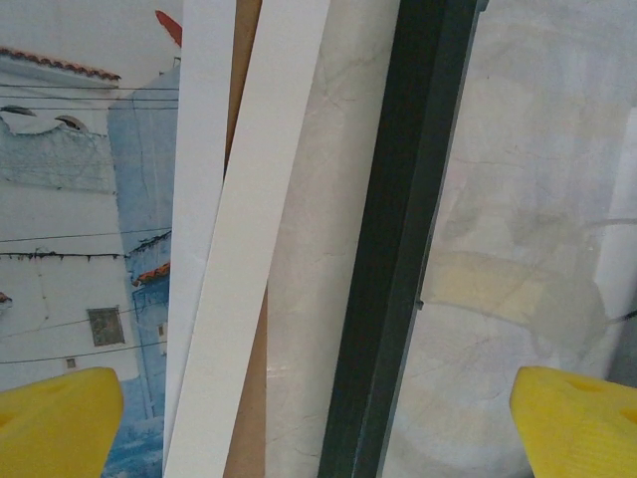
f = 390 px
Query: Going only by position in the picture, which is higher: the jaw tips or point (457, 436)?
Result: the jaw tips
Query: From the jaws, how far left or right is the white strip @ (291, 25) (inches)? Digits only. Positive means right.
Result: -0.3
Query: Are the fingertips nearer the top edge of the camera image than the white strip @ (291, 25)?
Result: no
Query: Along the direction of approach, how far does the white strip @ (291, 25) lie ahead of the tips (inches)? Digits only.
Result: 3.3
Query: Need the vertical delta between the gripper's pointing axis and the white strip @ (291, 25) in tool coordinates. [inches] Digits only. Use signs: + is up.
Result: 3.2
